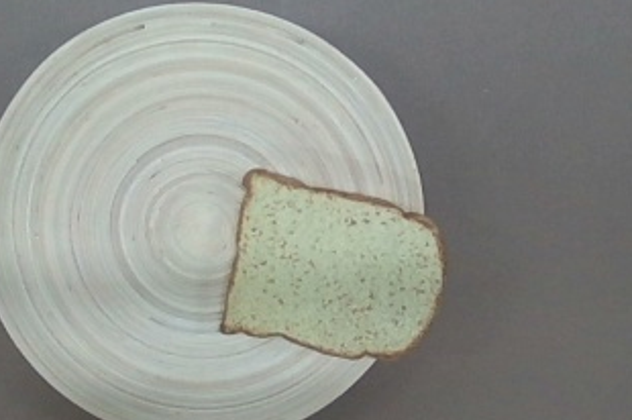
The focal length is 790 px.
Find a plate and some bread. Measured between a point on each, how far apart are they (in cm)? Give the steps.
Plate: at (127, 141), depth ~ 53.9 cm
Bread: at (337, 274), depth ~ 53.2 cm
Difference in the image plane ~ 16.8 cm
Depth difference = 53.9 - 53.2 = 0.7 cm
Distance = sqrt(difference in the image plane**2 + depth difference**2) = sqrt(16.8**2 + 0.7**2) = 16.8 cm
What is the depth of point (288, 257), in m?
0.538
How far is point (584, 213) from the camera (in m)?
0.570
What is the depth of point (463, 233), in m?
0.574
